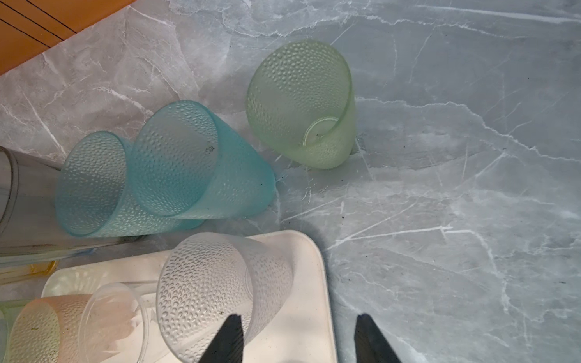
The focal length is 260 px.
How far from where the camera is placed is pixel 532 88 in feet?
0.692

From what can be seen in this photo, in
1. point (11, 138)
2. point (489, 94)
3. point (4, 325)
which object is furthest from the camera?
point (11, 138)

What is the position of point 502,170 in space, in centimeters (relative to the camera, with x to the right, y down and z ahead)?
(17.6, -0.8, 20.9)

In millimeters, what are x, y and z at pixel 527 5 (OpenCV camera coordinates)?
(214, -149, 224)

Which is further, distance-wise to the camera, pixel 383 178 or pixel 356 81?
pixel 356 81

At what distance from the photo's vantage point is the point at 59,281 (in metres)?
0.364

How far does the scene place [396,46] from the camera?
26.2 centimetres

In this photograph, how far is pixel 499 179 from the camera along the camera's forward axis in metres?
0.208

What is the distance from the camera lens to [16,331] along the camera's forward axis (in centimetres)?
26.2

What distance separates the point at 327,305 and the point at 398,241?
0.266 feet

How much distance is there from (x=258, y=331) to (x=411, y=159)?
18.4 centimetres

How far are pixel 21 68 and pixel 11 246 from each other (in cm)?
49.6

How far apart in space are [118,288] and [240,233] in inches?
4.41

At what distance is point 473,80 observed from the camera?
0.752 ft

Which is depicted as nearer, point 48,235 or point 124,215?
point 124,215

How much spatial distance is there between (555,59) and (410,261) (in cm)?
20.1

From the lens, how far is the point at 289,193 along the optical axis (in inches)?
10.81

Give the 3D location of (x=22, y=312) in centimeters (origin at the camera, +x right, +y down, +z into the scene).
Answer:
(-25.3, 11.7, 26.3)

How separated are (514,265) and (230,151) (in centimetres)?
23.0

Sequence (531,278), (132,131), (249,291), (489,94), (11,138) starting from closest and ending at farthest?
1. (249,291)
2. (531,278)
3. (489,94)
4. (132,131)
5. (11,138)

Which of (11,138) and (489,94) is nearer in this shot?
(489,94)

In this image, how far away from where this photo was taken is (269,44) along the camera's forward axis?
1.052 ft

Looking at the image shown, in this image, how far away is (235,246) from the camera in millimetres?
173
